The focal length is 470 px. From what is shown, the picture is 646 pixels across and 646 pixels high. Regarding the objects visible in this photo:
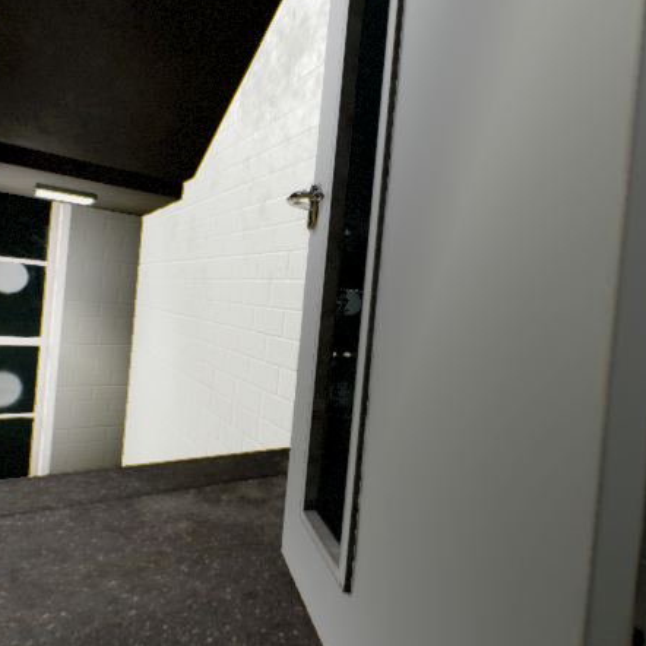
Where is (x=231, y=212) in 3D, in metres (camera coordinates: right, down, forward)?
(-0.67, -0.82, 3.45)

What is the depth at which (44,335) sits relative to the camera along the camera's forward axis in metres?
5.50

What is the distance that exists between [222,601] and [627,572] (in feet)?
3.17

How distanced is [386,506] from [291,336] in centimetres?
188

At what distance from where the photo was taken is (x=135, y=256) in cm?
581

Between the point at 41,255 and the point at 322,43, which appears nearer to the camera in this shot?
the point at 322,43

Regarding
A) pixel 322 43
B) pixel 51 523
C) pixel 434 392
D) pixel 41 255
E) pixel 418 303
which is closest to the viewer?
pixel 434 392

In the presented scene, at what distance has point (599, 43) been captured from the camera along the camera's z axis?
43cm

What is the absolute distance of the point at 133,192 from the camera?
14.3 ft

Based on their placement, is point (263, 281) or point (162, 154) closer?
point (263, 281)

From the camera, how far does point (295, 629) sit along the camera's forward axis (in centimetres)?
105

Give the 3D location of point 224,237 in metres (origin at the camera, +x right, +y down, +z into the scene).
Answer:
(-0.74, -0.65, 3.54)

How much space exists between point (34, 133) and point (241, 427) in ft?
8.77

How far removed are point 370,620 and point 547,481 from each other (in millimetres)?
502

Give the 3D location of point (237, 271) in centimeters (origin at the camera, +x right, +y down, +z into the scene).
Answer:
(-60, -37, 330)

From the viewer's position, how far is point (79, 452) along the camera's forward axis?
5.67m

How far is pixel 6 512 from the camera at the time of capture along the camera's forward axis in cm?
147

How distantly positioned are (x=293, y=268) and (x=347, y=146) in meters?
1.55

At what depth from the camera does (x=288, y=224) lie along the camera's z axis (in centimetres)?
271

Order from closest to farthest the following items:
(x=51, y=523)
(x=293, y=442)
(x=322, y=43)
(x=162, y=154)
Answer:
(x=293, y=442) < (x=51, y=523) < (x=322, y=43) < (x=162, y=154)

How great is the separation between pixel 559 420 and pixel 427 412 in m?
0.24

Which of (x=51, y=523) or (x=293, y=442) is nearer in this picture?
(x=293, y=442)

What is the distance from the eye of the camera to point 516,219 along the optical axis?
1.71 feet
